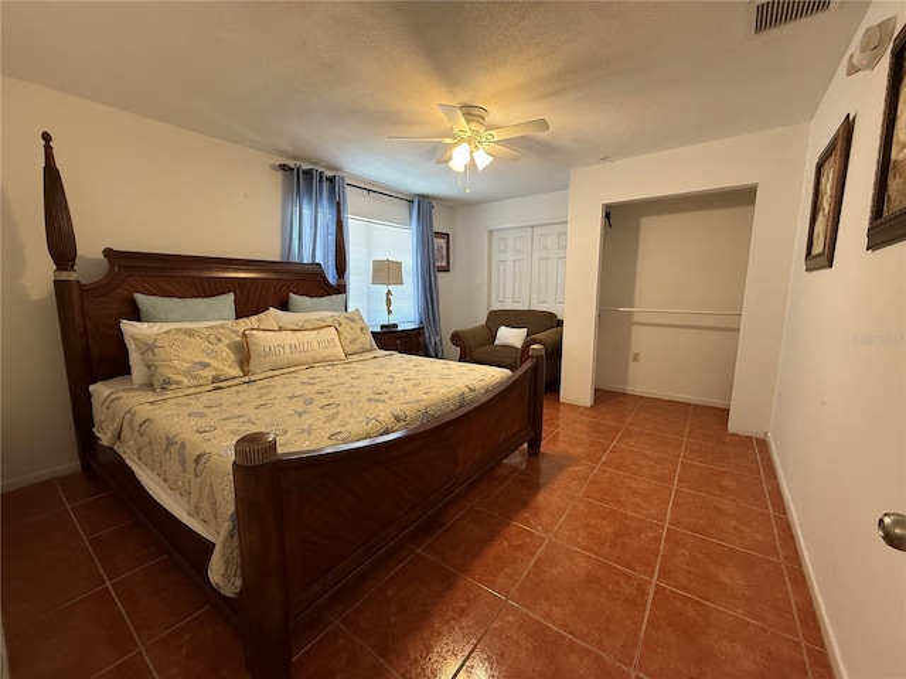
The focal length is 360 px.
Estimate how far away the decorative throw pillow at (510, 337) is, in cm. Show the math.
Opposite edges: (495, 333), (526, 338)
Real size ≈ 35.9 cm
Size in the image = √((526 − 495)² + (338 − 333)²) = 31 px
Depth = focal length × real size ÷ size in the image = 360 × 35.9 ÷ 31 = 416.9 cm
